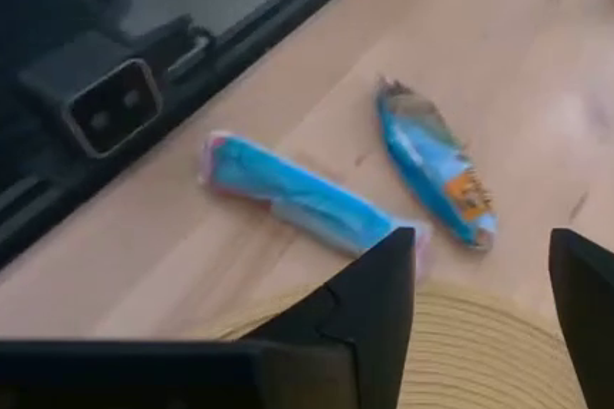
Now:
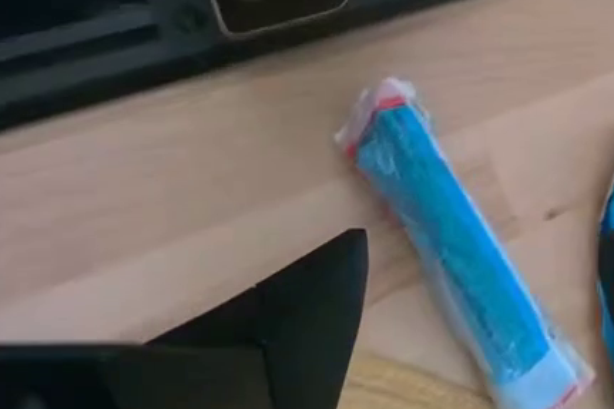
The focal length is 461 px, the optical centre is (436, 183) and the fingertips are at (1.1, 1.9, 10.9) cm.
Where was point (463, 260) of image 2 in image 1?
[308, 195]
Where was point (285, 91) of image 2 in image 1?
[152, 175]
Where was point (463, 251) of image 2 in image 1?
[305, 191]
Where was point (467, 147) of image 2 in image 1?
[291, 148]
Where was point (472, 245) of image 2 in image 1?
[309, 186]
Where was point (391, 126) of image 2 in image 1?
[224, 151]
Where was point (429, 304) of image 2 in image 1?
[312, 242]
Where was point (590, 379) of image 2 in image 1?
[429, 229]
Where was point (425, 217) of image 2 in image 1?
[273, 186]
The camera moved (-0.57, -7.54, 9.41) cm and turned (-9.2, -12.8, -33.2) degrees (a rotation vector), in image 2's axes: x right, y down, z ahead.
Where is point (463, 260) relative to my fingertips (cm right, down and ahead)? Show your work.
In image 1: (308, 195)
Lens distortion: small
With the camera's turn undone = (308, 195) rotated by (9.2, 12.8, 33.2) degrees = (442, 83)
Parallax in y = 83 − 260 = -177 px
Pixels from centre = 83 − 183 = -100 px
Depth = (focal length × move down − pixels from centre × move ahead) ÷ parallax = (461 × (-7.54) − (-100) × 9.41) ÷ (-177) = (-3475.94 − (-941)) ÷ (-177) = -2534.94 ÷ (-177) = 14.3 cm
Right of the camera = (x − centre x) × depth ÷ focal length = (463 − 436) × 14.3 ÷ 461 = 0.8 cm
Down from the camera = (y − centre y) × depth ÷ focal length = (260 − 183) × 14.3 ÷ 461 = 2.4 cm
From the fingertips = (right, down, depth) − fingertips = (0.8, 2.4, 14.3) − (1.1, 1.9, 10.9) = (-0.3, 0.5, 3.4) cm
Would the fingertips close on that exact spot? no
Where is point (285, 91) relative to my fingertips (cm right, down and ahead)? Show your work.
In image 1: (152, 175)
Lens distortion: small
With the camera's turn undone = (152, 175) rotated by (9.2, 12.8, 33.2) degrees = (332, -11)
Parallax in y = -11 − 91 = -102 px
Pixels from centre = -11 − 183 = -194 px
Depth = (focal length × move down − pixels from centre × move ahead) ÷ parallax = (461 × (-7.54) − (-194) × 9.41) ÷ (-102) = (-3475.94 − (-1825.54)) ÷ (-102) = -1650.4 ÷ (-102) = 16.2 cm
Right of the camera = (x − centre x) × depth ÷ focal length = (285 − 436) × 16.2 ÷ 461 = -5.3 cm
Down from the camera = (y − centre y) × depth ÷ focal length = (91 − 183) × 16.2 ÷ 461 = -3.2 cm
From the fingertips = (right, down, depth) − fingertips = (-5.3, -3.2, 16.2) − (1.1, 1.9, 10.9) = (-6.4, -5.1, 5.3) cm
Would the fingertips close on that exact spot? no
